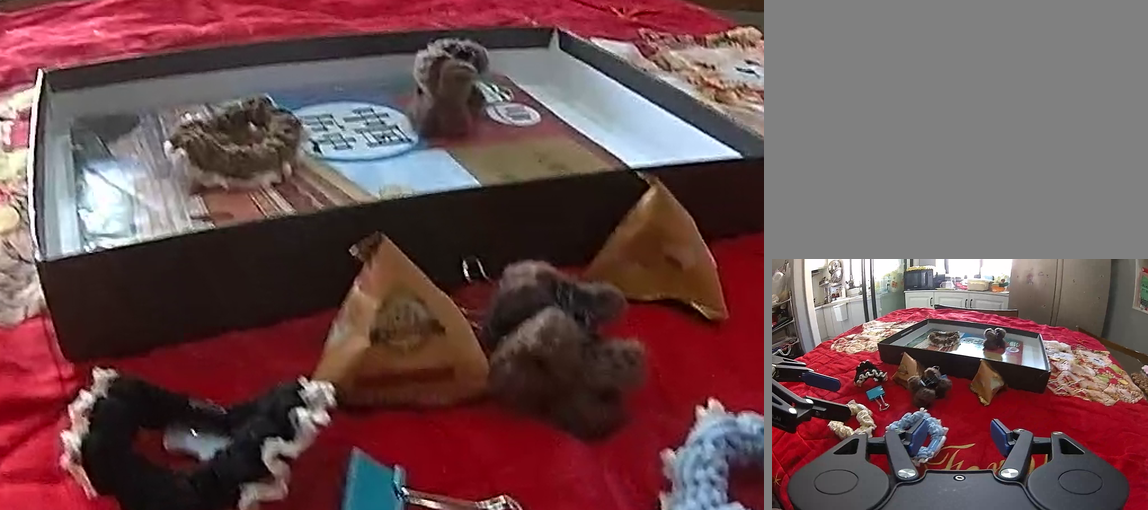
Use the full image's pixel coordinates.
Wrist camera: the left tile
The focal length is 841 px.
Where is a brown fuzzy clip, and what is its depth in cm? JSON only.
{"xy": [559, 344], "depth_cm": 24.0}
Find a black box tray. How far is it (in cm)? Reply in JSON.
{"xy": [227, 274], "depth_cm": 26.7}
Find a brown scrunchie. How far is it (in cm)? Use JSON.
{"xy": [238, 147], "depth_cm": 36.2}
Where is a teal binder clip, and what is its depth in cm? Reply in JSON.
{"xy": [379, 502], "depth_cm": 21.8}
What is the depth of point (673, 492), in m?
0.224
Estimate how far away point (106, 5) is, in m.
0.598
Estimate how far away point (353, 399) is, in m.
0.252
